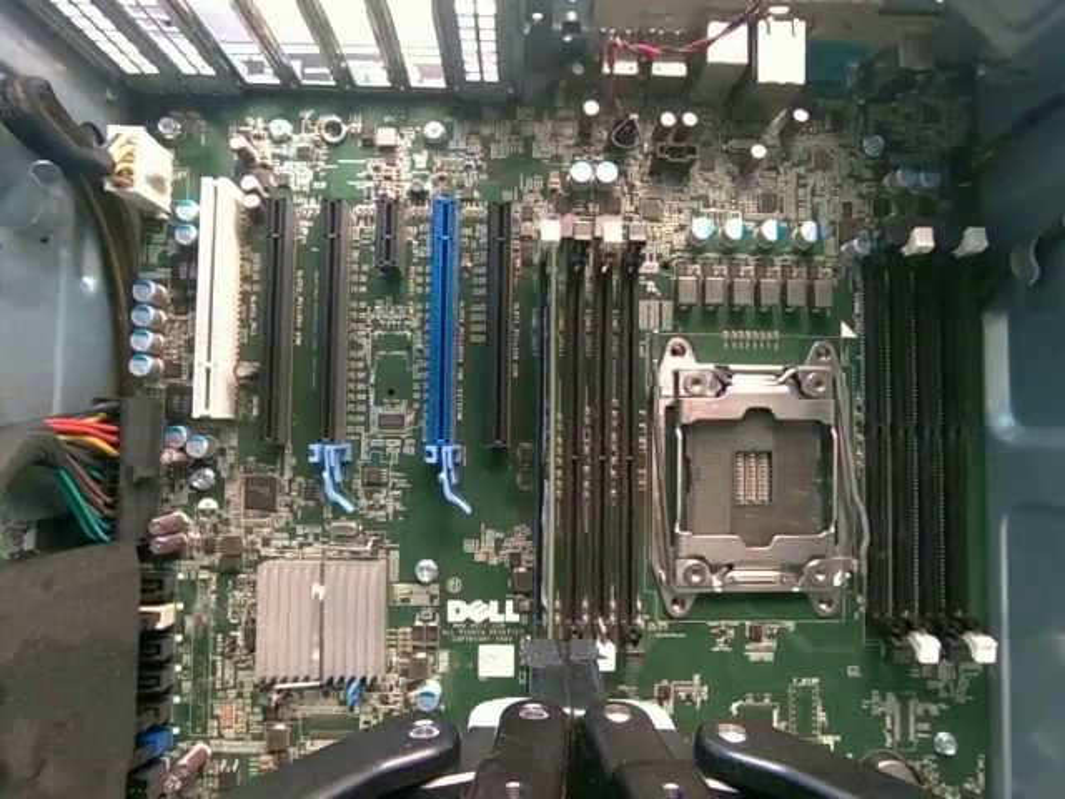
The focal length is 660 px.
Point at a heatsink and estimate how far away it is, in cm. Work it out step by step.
Location: (321, 615)
Opposite edges: (257, 621), (385, 621)
Size in pixels = 385 − 257 = 128 px
Real size ≈ 4.4 cm
Distance = focal length × real size ÷ size in pixels = 660 × 4.4 ÷ 128 = 22.7 cm
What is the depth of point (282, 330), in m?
0.237
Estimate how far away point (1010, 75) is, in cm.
23.9
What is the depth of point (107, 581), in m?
0.199
